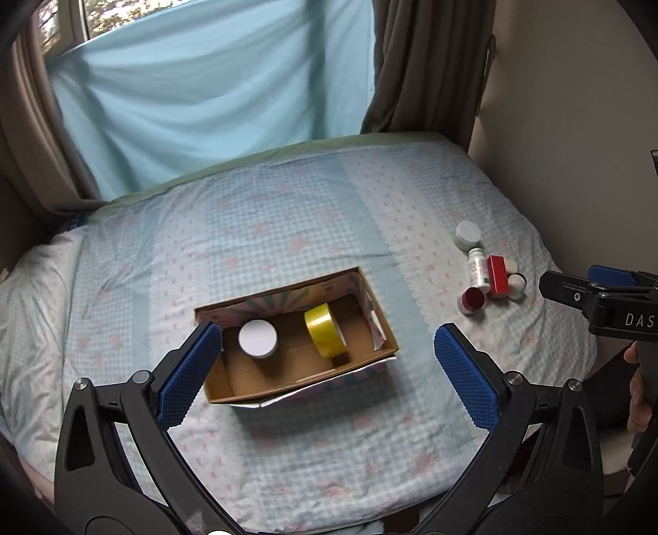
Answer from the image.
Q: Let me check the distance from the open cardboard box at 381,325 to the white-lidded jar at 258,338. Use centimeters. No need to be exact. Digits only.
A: 21
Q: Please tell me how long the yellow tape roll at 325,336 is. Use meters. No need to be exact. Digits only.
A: 0.09
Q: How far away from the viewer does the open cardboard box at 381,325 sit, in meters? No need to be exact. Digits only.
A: 0.40
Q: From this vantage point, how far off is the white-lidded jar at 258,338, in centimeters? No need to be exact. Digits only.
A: 42
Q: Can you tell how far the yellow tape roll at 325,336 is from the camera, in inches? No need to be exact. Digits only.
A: 15
